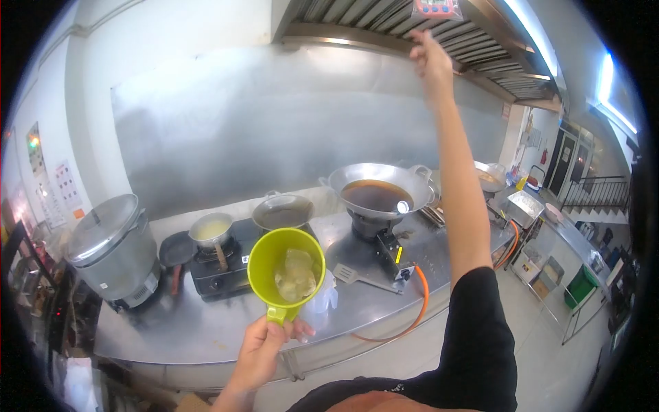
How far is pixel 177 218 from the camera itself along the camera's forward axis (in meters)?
1.154

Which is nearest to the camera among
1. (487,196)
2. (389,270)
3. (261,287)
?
(261,287)

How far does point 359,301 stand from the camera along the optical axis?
36.38 inches

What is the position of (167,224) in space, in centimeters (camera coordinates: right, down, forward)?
(-98.8, 9.2, 107.9)

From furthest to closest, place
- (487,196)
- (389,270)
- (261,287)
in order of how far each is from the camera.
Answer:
(487,196), (389,270), (261,287)

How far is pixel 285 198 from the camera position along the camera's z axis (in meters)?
1.023

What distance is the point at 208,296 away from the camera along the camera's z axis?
751 mm

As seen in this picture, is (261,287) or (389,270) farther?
(389,270)

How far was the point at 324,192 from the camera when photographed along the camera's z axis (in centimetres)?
150.5

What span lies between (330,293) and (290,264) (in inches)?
18.45

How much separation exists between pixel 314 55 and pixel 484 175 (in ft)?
5.093

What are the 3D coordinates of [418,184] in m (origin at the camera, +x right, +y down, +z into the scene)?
(0.523, -0.140, 1.065)

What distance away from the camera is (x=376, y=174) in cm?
109.1

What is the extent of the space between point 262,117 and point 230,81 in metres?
0.284

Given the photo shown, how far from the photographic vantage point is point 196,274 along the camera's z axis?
751 millimetres

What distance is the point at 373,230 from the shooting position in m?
1.062

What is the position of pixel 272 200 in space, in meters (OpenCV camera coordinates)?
(-0.256, -0.047, 1.054)

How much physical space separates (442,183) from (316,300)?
1.993 feet

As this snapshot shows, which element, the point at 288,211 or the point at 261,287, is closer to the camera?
the point at 261,287

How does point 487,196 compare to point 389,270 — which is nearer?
point 389,270

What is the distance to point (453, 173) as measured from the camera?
0.888 feet

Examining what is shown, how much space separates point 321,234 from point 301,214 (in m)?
0.232

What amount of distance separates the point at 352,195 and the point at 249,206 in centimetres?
68.5
